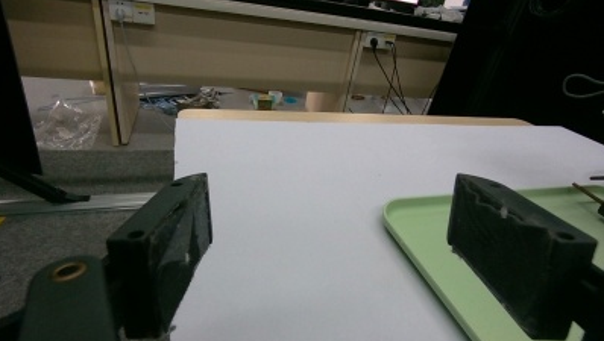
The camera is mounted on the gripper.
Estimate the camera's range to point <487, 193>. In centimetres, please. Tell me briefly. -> The depth is 8.6 cm.
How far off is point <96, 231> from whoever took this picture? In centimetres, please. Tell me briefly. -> It's 118.8 cm away.
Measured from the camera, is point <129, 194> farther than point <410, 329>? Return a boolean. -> true
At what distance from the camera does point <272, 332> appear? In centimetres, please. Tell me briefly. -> Somewhere near 21.3 cm.
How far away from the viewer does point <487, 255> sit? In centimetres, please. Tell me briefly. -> Maybe 8.5 cm.
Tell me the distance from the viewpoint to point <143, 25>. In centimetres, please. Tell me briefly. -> Approximately 147.5 cm.
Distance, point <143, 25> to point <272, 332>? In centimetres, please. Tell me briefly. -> My estimate is 162.8 cm.
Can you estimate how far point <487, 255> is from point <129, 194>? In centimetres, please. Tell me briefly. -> The distance is about 150.1 cm.
